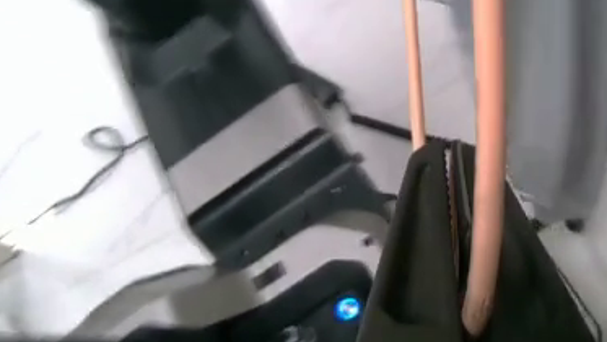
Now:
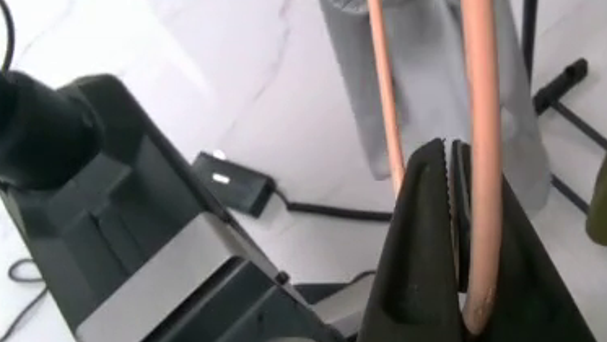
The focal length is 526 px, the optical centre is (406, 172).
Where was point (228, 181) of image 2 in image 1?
hidden
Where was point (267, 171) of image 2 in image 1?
[335, 81]
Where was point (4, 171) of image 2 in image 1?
[120, 16]
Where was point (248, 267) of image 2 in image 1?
[327, 142]
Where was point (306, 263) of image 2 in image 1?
hidden
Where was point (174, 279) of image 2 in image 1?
[260, 140]
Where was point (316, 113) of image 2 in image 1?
[391, 30]
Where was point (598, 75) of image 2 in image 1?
out of view
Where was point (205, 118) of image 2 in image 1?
[283, 19]
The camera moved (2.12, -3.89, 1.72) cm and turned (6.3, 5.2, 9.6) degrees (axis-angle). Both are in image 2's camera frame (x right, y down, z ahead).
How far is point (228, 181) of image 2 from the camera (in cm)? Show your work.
Same point in image 1: hidden, so can't triangulate
Depth by eye: about 121.9 cm
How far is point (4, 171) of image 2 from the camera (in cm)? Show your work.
Same point in image 1: (120, 16)
Lens distortion: too large to triangulate
Depth by eye: about 42.0 cm
